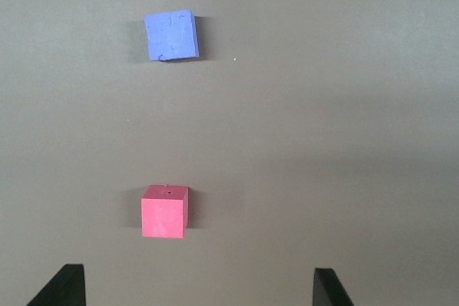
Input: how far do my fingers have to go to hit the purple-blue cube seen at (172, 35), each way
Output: 2.3 in left, then 6.8 in up, then 14.0 in forward.
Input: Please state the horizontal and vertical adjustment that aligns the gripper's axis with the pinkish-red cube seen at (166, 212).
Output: 2.9 in left, then 2.8 in down.
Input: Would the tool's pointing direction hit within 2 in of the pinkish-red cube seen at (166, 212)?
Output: No.
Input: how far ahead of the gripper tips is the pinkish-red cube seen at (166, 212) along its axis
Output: Approx. 15.1 in.
